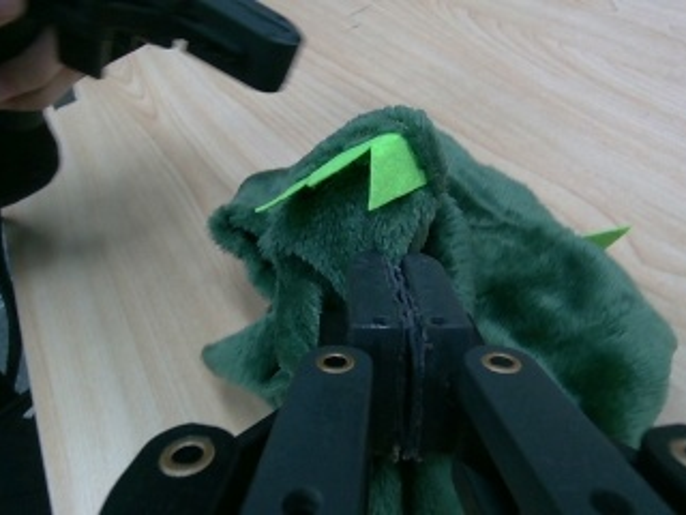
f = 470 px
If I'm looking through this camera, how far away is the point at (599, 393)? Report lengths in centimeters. 12.2 cm
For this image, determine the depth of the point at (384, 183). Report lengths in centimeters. 11.3 cm
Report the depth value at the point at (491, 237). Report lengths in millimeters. 151 mm
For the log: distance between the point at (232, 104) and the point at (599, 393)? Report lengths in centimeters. 30.6 cm
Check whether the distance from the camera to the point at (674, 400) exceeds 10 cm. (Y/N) Y
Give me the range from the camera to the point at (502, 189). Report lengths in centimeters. 16.5 cm
